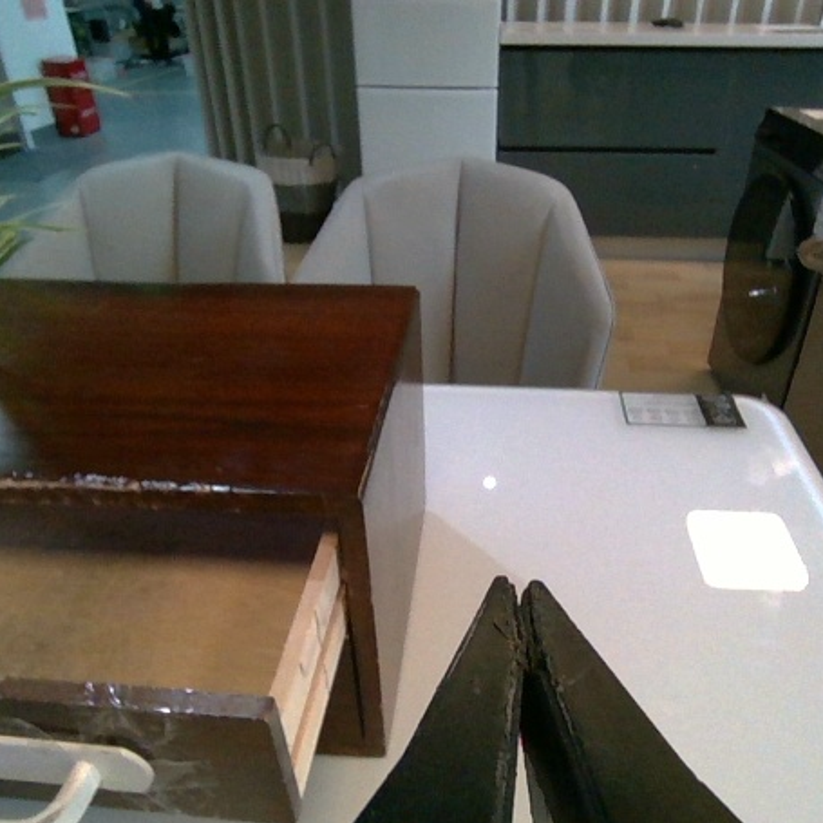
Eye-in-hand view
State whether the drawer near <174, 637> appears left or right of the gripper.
left

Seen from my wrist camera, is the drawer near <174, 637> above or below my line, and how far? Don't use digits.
twenty centimetres down

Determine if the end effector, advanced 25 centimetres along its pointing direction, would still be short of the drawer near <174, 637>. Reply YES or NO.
NO

